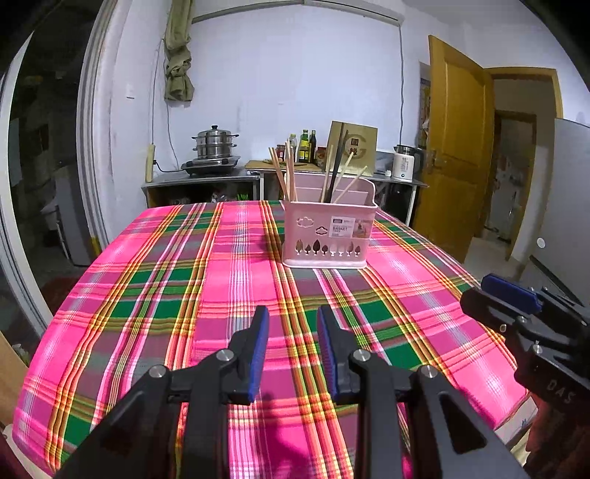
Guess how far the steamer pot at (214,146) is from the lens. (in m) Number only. 1.21
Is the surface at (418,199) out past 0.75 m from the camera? Yes
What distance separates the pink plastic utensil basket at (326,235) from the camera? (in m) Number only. 0.35
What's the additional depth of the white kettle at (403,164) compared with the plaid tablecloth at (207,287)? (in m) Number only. 0.91
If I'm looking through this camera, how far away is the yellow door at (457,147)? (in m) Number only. 1.23
